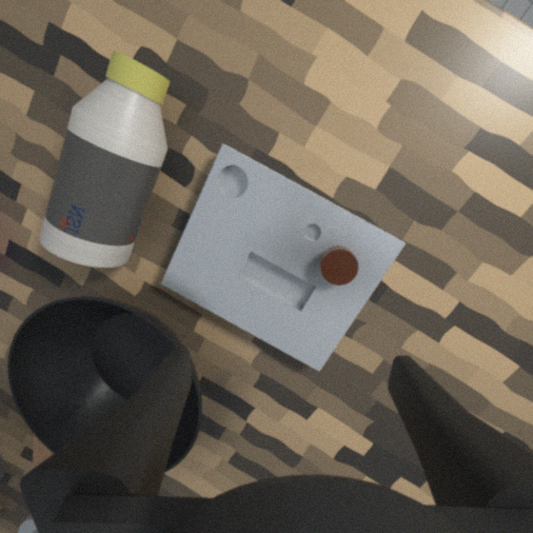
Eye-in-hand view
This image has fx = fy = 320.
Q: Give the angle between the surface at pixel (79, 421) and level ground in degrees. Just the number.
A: 58
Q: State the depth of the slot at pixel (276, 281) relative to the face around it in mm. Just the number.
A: 8
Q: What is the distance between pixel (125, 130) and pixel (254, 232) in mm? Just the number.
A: 86
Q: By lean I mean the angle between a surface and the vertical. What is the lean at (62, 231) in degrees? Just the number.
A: 89
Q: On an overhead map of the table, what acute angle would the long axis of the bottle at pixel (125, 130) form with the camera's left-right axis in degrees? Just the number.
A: 64
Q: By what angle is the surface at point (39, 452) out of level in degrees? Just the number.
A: 0
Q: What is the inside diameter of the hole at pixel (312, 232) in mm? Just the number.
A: 10
